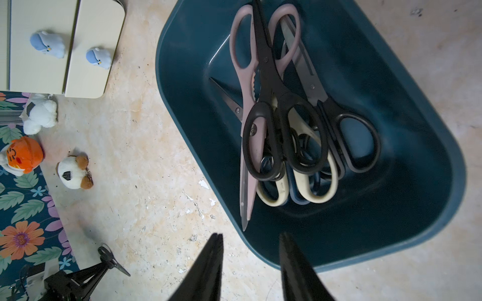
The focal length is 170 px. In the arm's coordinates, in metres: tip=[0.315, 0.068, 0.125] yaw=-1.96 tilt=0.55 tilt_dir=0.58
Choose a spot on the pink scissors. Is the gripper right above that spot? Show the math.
Pink scissors: at (248, 183)
Going straight down, the gripper lands at: (284, 190)
Gap right in the image ≈ -0.030 m
Gap up in the image ≈ 0.007 m
Image right, in the arm's axes = (cos(yaw), sin(yaw)) = (cos(-1.96), sin(-1.96)) = (-0.379, -0.925)
Image up, in the arm's axes = (-sin(yaw), cos(yaw)) = (0.925, -0.379)
Move = gap right × image right + gap up × image up = -0.030 × (-0.379, -0.925) + 0.007 × (0.925, -0.379) = (0.018, 0.025) m
Goal = tip + move = (0.315, 0.068) + (0.018, 0.025) = (0.333, 0.093) m
Length of the move = √(0.018² + 0.025²) = 0.031 m
Lined up (within 0.02 m)? 0.031 ≥ 0.02, so no
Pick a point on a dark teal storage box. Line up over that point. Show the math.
Dark teal storage box: at (392, 206)
Going straight down, the gripper lands at: (284, 190)
Gap right in the image ≈ 0.083 m
Gap up in the image ≈ 0.001 m
Image right, in the arm's axes = (cos(yaw), sin(yaw)) = (cos(-1.96), sin(-1.96)) = (-0.379, -0.925)
Image up, in the arm's axes = (-sin(yaw), cos(yaw)) = (0.925, -0.379)
Move = gap right × image right + gap up × image up = 0.083 × (-0.379, -0.925) + 0.001 × (0.925, -0.379) = (-0.031, -0.077) m
Goal = tip + move = (0.315, 0.068) + (-0.031, -0.077) = (0.284, -0.009) m
Length of the move = √((-0.031)² + (-0.077)²) = 0.083 m
Lined up before the move (within 0.02 m)? 0.083 ≥ 0.02, so no
